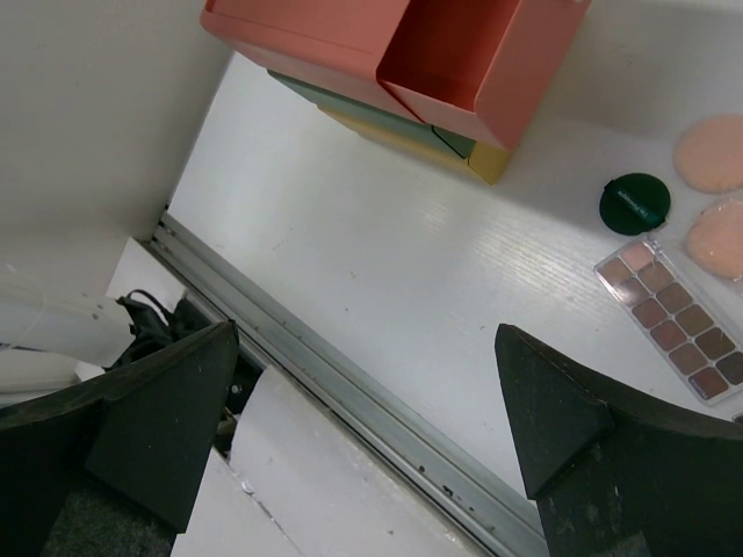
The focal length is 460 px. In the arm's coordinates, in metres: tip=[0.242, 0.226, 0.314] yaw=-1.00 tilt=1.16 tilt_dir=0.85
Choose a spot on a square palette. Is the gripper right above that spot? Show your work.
Square palette: pixel (662, 302)
Spot straight below the gripper: (561, 358)
Gap right in the picture ≈ 0.080 m
Gap up in the picture ≈ 0.043 m
Picture right, in the arm's axes = (cos(yaw), sin(yaw)) = (cos(-1.00), sin(-1.00)) = (0.540, -0.841)
Picture up, in the arm's axes = (-sin(yaw), cos(yaw)) = (0.841, 0.540)
Move = gap right * picture right + gap up * picture up = 0.080 * (0.540, -0.841) + 0.043 * (0.841, 0.540) = (0.079, -0.044) m
Target = tip + move = (0.242, 0.226) + (0.079, -0.044) = (0.321, 0.182) m
Length of the move = sqrt(0.079^2 + (-0.044)^2) = 0.090 m
Lined up (within 0.02 m)? 0.090 >= 0.02, so no
